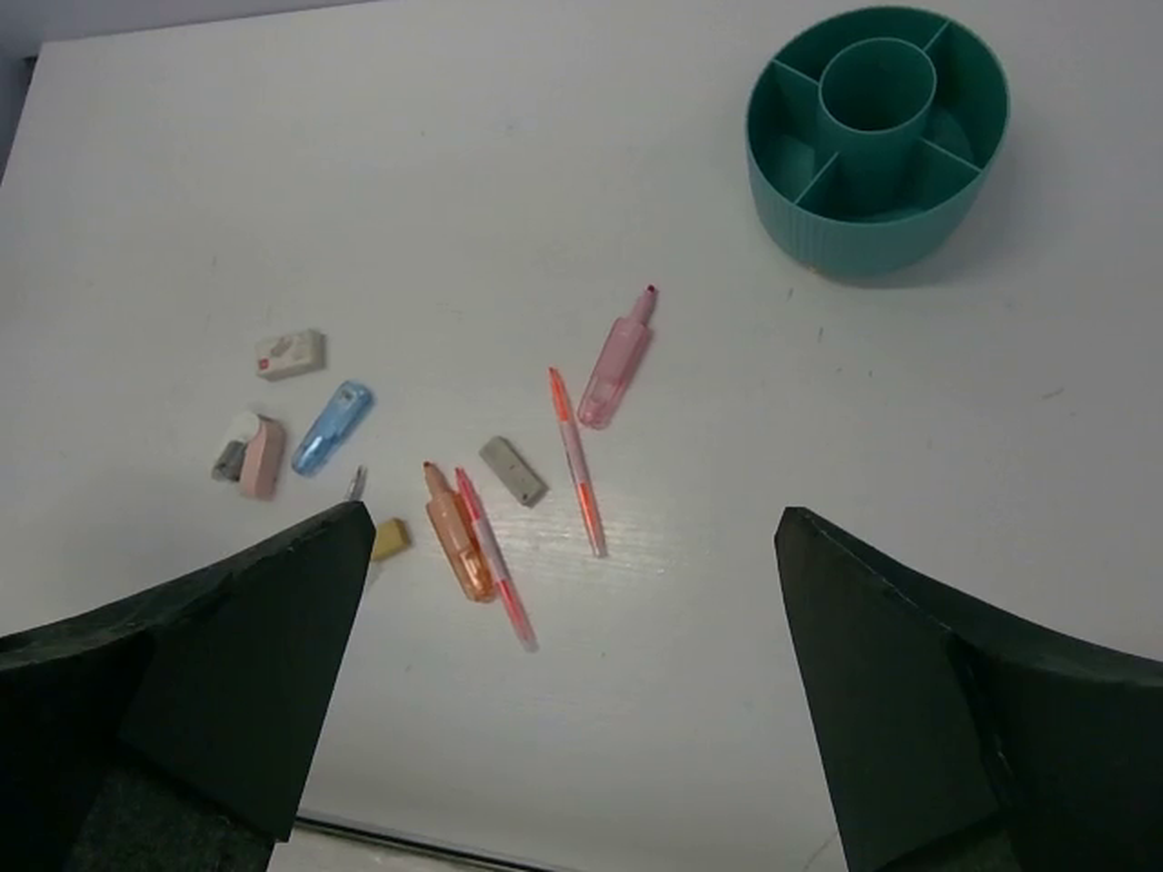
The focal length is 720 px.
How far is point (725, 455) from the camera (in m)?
0.49
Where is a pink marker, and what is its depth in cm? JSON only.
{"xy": [616, 366], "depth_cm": 51.5}
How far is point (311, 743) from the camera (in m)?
0.12
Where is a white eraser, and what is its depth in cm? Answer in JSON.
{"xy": [291, 355], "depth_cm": 58.4}
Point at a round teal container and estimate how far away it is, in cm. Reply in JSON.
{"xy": [853, 226], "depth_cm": 41.1}
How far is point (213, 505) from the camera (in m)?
0.59
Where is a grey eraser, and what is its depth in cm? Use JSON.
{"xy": [513, 469], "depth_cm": 51.8}
